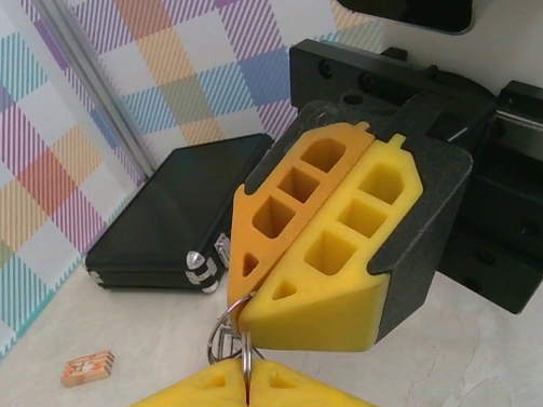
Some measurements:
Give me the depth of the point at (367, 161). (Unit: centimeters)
11.7cm
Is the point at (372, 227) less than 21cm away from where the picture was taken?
yes
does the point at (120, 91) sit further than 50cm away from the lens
yes
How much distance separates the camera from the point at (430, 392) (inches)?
13.5in
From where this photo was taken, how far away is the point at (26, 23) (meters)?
0.722m
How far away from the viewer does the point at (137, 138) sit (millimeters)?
894mm
